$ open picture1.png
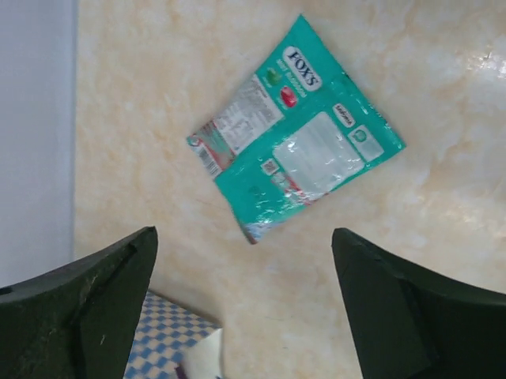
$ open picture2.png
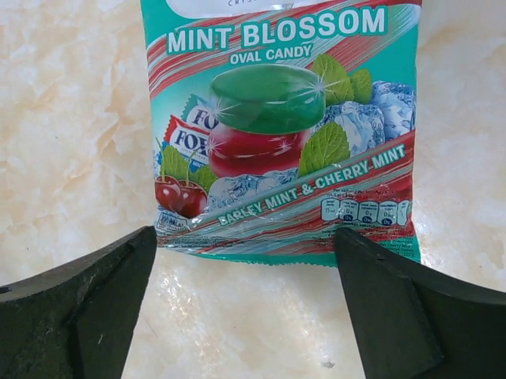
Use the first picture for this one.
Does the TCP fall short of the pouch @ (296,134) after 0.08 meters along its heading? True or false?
true
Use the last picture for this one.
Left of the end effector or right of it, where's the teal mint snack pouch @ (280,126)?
right
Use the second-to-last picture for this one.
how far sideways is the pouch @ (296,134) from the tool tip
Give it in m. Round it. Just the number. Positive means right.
0.04
